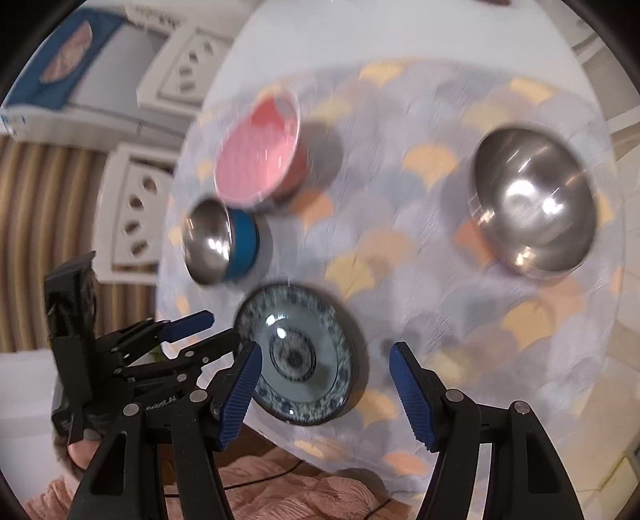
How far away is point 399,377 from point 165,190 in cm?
68.8

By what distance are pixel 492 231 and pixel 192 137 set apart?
0.562 metres

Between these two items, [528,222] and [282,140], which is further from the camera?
[282,140]

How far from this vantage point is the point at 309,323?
0.262 m

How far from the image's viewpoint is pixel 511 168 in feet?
0.433

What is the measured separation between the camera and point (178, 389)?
120 mm

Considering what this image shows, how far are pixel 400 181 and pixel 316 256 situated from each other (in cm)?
12.1

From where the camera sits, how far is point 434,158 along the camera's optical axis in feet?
0.666

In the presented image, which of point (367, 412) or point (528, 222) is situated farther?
point (367, 412)

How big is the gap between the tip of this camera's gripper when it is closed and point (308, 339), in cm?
14.0

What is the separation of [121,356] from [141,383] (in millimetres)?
54

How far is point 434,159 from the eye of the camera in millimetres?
203

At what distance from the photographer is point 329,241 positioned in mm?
265

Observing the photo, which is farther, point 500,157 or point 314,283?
point 314,283

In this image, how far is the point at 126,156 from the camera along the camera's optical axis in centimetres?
42.1

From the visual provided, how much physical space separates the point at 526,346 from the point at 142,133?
4.234ft

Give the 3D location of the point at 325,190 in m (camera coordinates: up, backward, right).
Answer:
(0.103, -0.266, 0.005)

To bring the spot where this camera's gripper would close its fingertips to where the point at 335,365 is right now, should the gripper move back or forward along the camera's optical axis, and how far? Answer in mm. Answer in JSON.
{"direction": "forward", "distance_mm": 120}

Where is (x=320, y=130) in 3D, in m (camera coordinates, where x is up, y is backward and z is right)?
(0.188, -0.266, 0.000)

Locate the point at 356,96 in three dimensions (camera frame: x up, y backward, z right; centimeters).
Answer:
(22.6, -23.8, 4.4)

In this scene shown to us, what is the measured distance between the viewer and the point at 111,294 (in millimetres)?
1224

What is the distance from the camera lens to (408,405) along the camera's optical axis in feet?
0.278

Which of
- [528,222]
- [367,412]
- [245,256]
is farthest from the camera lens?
[245,256]

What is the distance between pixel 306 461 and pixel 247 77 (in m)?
0.692

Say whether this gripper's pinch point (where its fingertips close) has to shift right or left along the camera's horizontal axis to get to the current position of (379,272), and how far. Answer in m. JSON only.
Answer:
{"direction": "right", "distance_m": 0.056}

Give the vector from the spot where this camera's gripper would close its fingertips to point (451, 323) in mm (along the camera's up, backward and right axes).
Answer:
(-2, -72, 119)

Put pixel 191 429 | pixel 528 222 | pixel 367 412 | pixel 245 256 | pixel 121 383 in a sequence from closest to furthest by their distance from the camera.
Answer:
pixel 191 429 < pixel 121 383 < pixel 528 222 < pixel 367 412 < pixel 245 256
